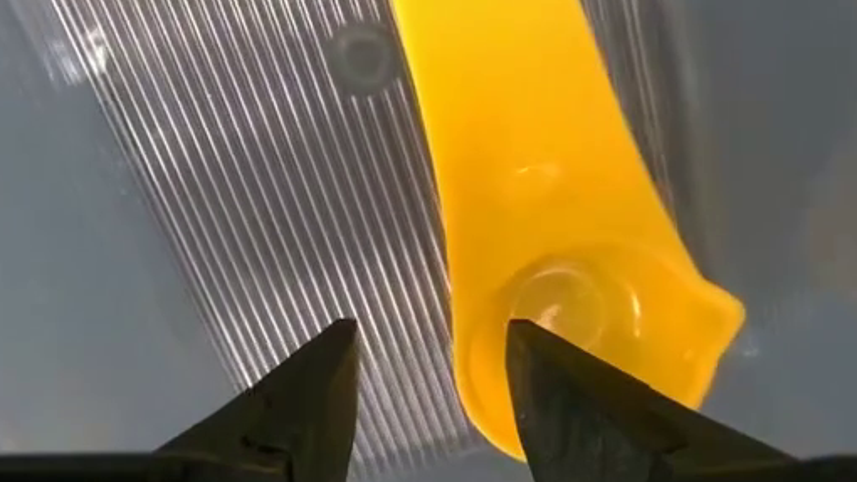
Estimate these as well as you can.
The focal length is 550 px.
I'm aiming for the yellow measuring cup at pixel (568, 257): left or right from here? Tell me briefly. To center on the yellow measuring cup at pixel (568, 257), the arm must translate right.
